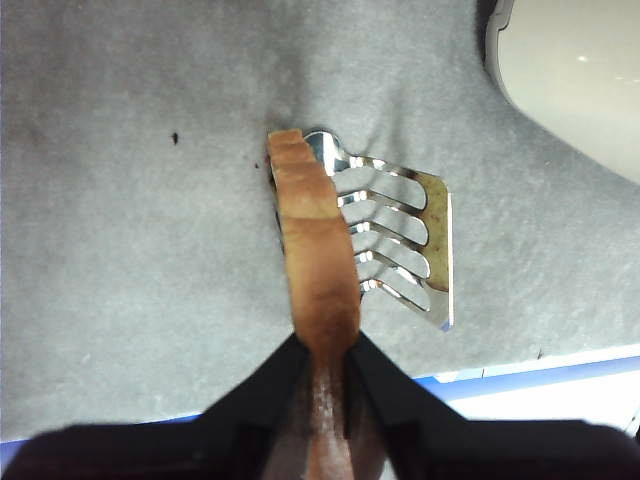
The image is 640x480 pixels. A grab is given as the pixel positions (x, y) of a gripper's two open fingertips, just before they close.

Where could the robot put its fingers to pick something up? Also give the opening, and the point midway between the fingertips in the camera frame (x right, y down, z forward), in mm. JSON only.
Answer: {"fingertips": [[360, 216], [456, 195]], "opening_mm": 55, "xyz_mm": [41, -17, 223]}

